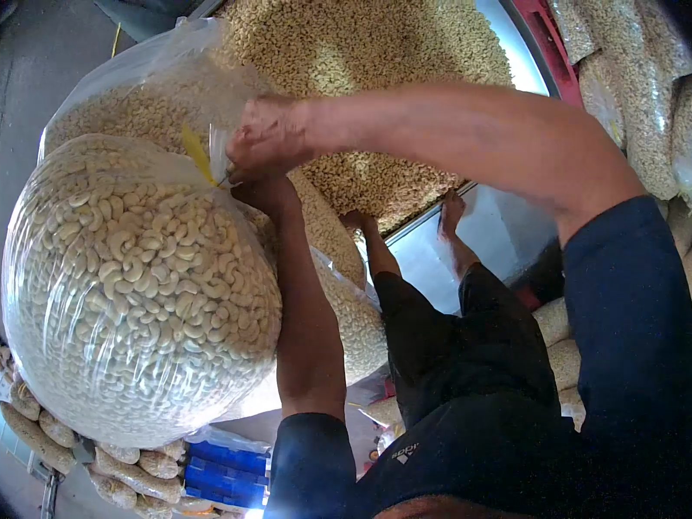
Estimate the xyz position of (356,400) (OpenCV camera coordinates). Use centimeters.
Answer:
(10.2, 125.6, 213.8)

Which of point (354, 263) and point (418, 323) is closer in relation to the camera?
point (418, 323)

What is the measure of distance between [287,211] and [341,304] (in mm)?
241

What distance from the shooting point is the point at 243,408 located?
28.53 inches

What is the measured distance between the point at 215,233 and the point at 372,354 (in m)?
0.498

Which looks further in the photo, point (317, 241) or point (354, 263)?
point (354, 263)

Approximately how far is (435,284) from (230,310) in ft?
3.709

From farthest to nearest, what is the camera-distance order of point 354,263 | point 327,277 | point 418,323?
point 354,263
point 418,323
point 327,277

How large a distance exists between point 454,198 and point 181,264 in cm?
105.6

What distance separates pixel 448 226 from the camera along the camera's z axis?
105.3 centimetres

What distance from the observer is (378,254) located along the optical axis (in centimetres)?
83.2

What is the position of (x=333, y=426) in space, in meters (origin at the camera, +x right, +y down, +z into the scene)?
(-0.012, 0.183, 0.251)

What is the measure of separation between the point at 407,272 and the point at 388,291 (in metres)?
0.500

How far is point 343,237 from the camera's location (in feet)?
2.461

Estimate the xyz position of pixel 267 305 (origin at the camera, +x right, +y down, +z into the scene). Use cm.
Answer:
(-8.4, 5.0, 27.4)

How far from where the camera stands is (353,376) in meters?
0.610

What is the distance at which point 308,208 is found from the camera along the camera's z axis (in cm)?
66.6

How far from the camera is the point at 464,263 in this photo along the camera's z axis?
804 mm

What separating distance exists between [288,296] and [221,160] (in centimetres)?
19.3

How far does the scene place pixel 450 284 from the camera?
1219mm

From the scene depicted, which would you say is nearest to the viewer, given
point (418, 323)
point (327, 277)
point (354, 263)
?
point (327, 277)

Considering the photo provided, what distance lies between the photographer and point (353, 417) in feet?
6.778
